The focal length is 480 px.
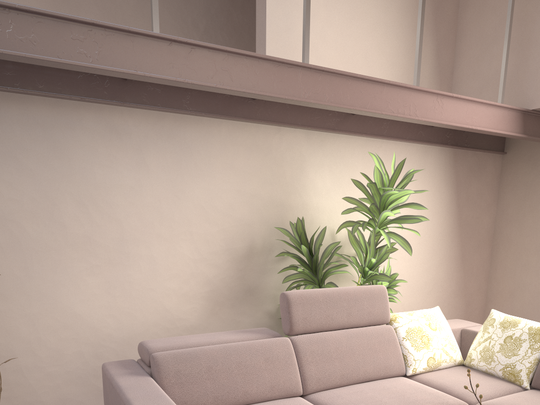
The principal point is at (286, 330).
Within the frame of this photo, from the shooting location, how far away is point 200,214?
3.36 meters

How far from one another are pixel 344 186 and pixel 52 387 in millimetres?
2638

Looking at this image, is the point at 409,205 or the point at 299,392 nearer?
the point at 299,392

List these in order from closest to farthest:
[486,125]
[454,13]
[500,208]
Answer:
[486,125]
[454,13]
[500,208]

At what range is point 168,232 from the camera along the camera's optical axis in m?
3.27

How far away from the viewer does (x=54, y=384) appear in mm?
3106

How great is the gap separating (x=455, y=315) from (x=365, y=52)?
2.57 meters

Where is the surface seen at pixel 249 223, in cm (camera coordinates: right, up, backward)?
(-27, 79, -355)

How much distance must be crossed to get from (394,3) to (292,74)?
1.87m

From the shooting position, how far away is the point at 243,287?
364cm

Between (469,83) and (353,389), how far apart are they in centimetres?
314

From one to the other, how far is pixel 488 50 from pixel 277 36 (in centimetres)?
186

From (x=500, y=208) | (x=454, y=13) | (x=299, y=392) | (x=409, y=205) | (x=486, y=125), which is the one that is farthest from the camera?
(x=500, y=208)

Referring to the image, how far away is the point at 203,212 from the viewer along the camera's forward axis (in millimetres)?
3363

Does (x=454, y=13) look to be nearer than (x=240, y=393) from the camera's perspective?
No

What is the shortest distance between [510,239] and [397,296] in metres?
1.38

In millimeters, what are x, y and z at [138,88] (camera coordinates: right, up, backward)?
(-922, 1509, -2982)

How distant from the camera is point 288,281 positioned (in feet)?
11.9

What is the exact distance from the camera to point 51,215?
2903mm

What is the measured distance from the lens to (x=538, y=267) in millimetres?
4544

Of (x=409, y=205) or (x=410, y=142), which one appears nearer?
(x=409, y=205)

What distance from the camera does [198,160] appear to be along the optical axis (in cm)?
327

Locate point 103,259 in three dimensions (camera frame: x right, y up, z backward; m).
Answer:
(-1.19, 0.46, -3.10)
